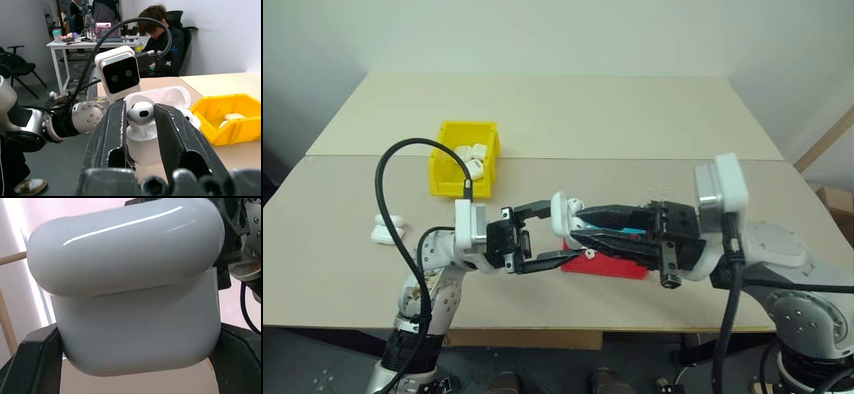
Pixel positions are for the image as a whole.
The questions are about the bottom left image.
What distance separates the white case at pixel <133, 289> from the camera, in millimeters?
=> approx. 83 millimeters
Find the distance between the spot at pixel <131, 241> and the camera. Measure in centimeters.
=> approx. 7.3 centimeters
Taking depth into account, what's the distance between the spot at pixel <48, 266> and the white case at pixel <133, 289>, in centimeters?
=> approx. 2.4 centimeters
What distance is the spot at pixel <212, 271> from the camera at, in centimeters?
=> approx. 8.5 centimeters
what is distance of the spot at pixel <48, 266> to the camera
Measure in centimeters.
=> approx. 7.4 centimeters
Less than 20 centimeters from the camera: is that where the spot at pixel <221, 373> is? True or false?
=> true
